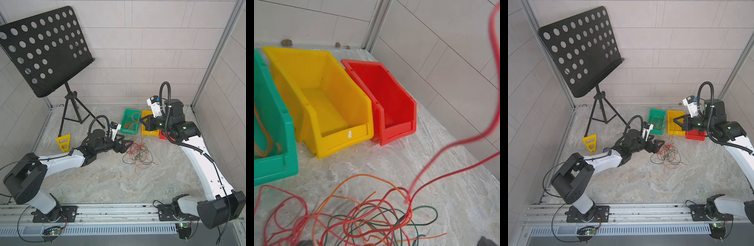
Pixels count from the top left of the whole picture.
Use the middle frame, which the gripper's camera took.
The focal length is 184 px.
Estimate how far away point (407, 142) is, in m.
0.438
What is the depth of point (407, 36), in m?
0.601
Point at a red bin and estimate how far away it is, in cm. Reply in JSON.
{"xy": [391, 128], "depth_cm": 36.3}
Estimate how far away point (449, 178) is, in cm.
43.4
